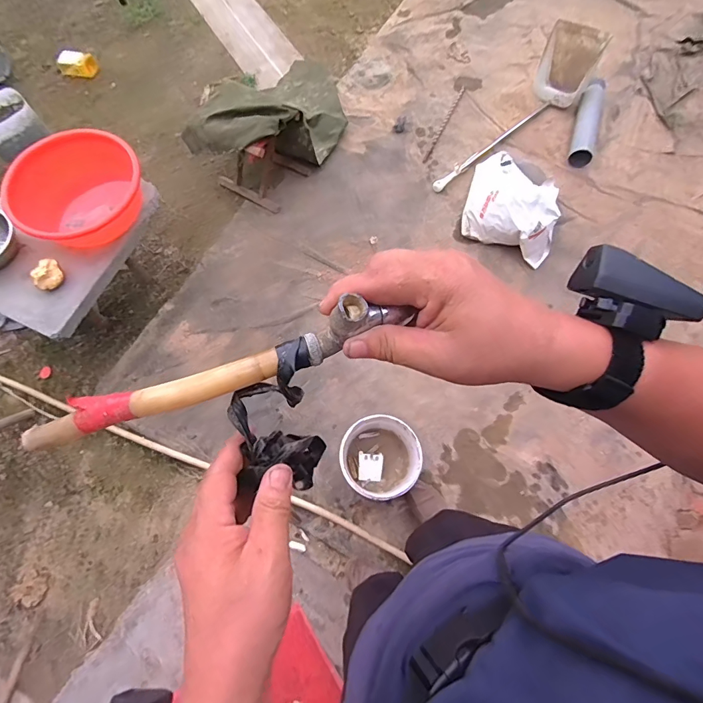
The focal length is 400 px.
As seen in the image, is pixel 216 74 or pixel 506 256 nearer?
pixel 506 256

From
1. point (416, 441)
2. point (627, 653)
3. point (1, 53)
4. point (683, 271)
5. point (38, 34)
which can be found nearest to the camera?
point (627, 653)

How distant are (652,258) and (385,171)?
1.06m

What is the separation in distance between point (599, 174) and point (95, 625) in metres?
2.32

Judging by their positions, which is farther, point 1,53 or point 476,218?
point 1,53

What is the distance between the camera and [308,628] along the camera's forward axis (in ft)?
3.53

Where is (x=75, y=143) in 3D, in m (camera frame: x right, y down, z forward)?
(-0.750, -0.565, 1.059)

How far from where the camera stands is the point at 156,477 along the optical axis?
50.35 inches

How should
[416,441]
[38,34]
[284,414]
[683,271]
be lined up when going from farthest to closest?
[38,34] → [683,271] → [284,414] → [416,441]

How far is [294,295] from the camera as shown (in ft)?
4.98

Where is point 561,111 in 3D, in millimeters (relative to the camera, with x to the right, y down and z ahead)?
(874, -1004, 1682)

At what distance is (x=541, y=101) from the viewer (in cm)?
170.6

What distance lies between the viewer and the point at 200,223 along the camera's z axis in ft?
5.11

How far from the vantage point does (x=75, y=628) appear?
3.677 feet

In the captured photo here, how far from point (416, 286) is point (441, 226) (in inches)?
55.02

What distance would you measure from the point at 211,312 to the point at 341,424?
2.030 ft

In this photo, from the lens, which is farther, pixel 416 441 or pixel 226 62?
pixel 226 62

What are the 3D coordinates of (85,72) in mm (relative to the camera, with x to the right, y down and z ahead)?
(-1216, -1273, 1782)

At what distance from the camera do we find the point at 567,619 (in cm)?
22.6

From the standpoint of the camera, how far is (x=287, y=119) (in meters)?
1.33

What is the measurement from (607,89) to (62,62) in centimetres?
238.0

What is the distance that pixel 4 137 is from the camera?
1.43 m

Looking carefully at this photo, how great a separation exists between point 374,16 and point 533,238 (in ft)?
4.66
